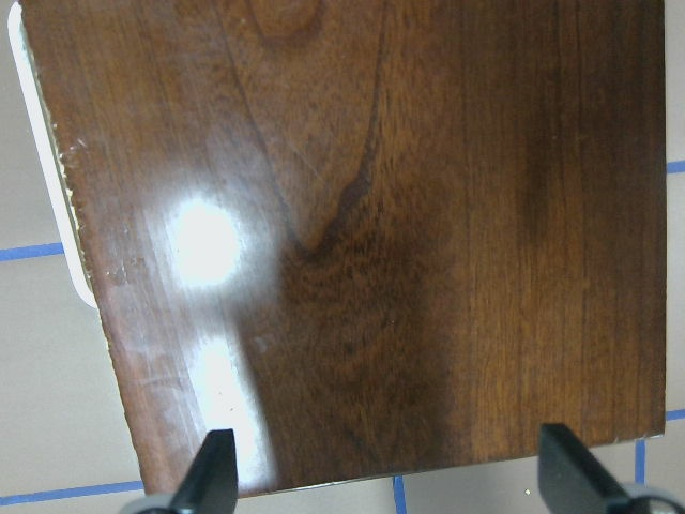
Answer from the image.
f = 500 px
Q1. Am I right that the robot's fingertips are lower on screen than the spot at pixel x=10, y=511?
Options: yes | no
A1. no

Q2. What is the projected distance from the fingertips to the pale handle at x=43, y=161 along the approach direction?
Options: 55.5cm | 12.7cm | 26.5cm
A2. 26.5cm

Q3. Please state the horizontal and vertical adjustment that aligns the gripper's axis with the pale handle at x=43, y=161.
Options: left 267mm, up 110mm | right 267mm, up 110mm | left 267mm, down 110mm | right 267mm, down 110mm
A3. left 267mm, up 110mm

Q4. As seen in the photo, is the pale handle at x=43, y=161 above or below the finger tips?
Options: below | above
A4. above

